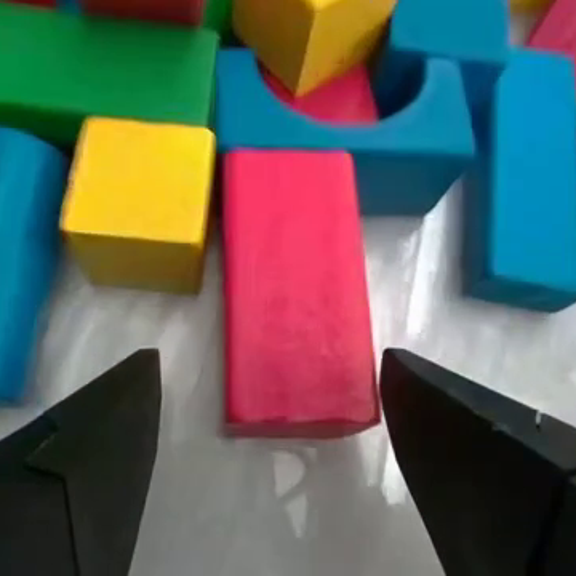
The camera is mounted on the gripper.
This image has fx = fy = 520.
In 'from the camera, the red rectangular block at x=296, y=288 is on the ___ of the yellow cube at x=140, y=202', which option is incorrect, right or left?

left

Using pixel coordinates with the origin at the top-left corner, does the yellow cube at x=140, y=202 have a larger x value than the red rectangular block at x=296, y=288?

no

